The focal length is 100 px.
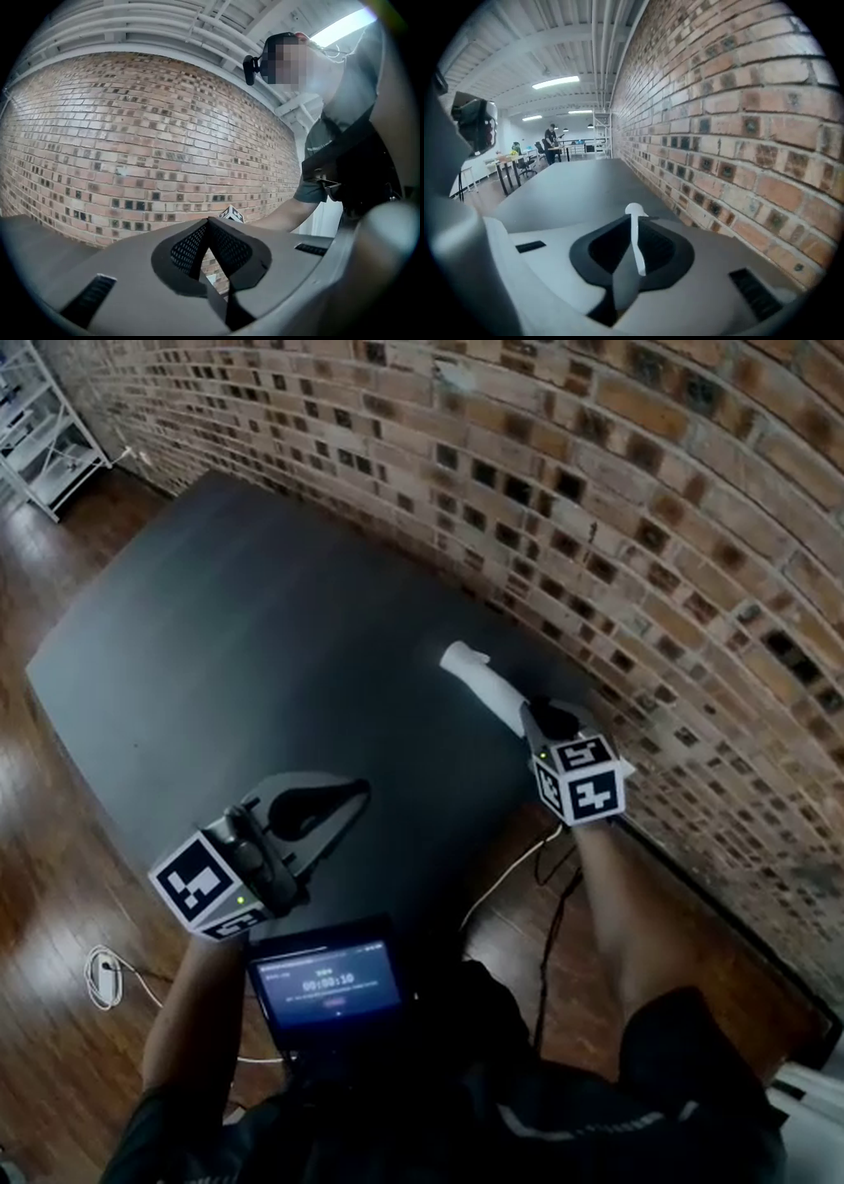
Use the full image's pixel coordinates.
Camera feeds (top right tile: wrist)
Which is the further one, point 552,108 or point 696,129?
point 552,108

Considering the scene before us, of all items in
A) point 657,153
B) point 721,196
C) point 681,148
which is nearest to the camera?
point 721,196

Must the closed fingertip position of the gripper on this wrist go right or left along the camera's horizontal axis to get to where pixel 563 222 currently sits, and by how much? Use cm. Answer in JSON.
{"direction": "left", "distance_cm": 22.8}

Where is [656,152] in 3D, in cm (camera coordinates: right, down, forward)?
(13.1, -8.3, 58.4)

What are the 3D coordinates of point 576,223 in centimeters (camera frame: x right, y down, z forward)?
(-18.9, 18.7, 27.2)

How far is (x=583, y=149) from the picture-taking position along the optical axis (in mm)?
4911

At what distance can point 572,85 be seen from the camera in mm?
2560

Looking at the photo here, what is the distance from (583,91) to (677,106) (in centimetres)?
455.7

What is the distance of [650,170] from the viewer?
2.210ft

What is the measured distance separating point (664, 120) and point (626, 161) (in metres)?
0.989

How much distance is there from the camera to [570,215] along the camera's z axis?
0.977 feet

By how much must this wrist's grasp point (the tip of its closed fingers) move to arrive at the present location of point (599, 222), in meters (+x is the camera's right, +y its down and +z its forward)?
(-0.105, 0.130, 0.180)

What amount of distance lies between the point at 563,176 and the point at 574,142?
184.96 inches

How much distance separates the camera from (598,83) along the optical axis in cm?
233.9

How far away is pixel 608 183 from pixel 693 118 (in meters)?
0.517

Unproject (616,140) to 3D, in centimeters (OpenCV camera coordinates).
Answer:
(-41.5, -59.0, 227.6)

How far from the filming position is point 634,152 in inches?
39.74

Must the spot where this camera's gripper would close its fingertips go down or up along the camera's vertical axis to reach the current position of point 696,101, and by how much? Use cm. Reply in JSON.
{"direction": "up", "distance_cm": 27.3}

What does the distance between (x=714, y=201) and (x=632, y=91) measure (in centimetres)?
115.3

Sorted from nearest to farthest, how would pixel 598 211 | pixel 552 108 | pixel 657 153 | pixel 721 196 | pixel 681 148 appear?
pixel 721 196
pixel 598 211
pixel 681 148
pixel 657 153
pixel 552 108

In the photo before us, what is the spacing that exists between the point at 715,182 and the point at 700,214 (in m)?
0.138

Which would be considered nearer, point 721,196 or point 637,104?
point 721,196

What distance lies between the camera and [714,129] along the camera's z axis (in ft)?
0.766

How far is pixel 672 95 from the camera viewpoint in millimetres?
377

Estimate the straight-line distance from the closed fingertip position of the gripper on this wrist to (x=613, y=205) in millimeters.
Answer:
296

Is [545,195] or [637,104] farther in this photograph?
[637,104]

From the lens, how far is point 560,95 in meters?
3.030
